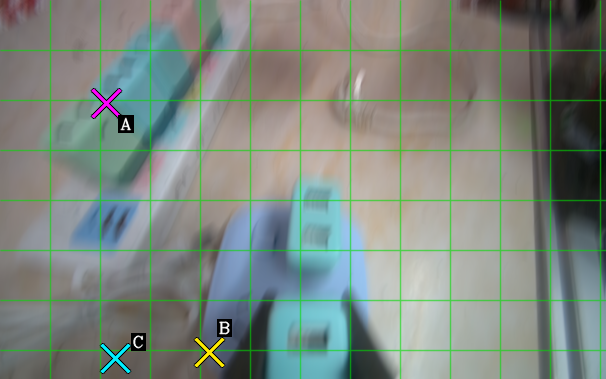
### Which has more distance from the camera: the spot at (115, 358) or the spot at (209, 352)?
spot at (115, 358)

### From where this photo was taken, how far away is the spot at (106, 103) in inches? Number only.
5.4

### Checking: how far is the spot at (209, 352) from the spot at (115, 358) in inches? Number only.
3.1

